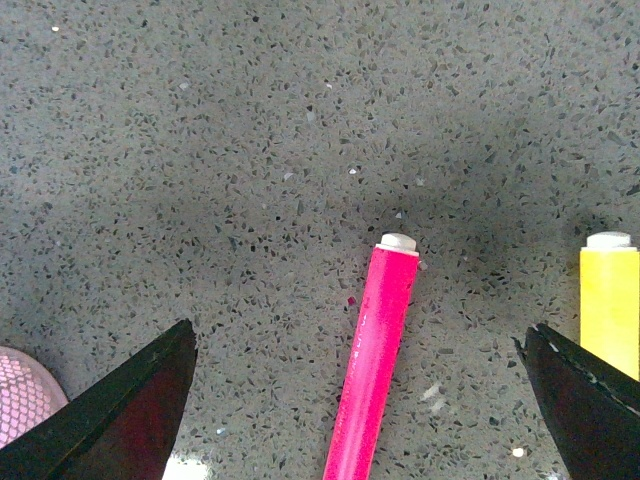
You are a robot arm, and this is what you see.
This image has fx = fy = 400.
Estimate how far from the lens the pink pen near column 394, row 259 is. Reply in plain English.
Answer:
Roughly 131 millimeters from the viewpoint.
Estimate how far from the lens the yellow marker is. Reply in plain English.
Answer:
Roughly 120 millimeters from the viewpoint.
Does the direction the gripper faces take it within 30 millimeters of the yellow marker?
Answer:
Nope
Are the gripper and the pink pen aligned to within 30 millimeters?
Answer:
Yep
